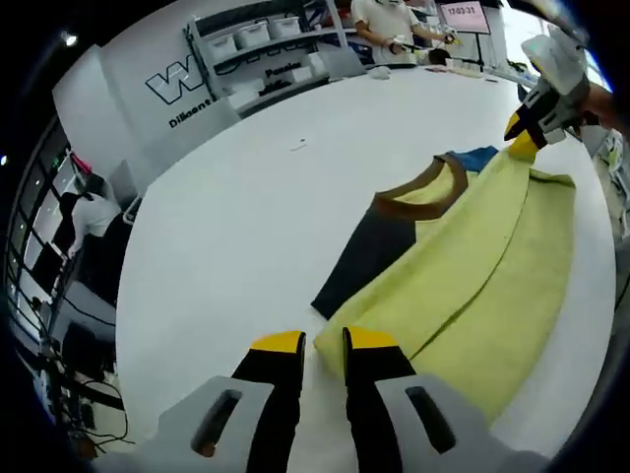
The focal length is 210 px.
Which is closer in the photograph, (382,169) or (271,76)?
(382,169)

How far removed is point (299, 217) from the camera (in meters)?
0.232

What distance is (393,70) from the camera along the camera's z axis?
0.981 metres

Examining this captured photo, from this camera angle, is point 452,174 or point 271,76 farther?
point 271,76

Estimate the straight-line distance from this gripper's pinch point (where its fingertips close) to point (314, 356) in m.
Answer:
0.037

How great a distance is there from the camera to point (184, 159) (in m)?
0.676

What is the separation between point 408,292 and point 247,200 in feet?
0.809

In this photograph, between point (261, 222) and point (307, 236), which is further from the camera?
point (261, 222)

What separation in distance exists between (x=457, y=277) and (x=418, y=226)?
6.1cm

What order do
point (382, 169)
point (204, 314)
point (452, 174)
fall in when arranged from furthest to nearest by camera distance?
point (382, 169)
point (452, 174)
point (204, 314)

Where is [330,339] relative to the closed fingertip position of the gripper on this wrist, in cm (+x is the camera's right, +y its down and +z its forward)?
(0.9, 1.0, -1.1)

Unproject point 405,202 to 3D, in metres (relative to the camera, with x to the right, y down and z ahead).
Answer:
(0.085, -0.034, 0.195)

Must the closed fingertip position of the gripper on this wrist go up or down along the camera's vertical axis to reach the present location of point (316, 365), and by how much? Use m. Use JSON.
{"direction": "down", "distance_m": 0.041}

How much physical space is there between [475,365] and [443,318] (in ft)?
0.147

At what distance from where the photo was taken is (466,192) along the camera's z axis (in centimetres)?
17.2

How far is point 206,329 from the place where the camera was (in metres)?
0.168

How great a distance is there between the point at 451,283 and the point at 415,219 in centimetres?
7.2

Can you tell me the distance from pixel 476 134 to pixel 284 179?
351mm

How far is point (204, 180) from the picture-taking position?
1.336 feet

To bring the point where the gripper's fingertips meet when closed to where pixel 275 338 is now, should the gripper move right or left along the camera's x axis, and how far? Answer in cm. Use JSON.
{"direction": "left", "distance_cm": 1.9}

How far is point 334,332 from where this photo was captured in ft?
0.376

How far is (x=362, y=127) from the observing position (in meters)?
0.358

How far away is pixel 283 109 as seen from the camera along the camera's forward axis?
0.655 meters

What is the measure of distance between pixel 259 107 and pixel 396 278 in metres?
2.415

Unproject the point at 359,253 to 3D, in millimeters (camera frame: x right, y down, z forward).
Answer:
(34, 15, 176)

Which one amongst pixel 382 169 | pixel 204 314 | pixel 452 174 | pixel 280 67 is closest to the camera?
pixel 204 314

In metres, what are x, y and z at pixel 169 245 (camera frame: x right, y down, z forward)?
(-0.248, 0.016, 0.281)
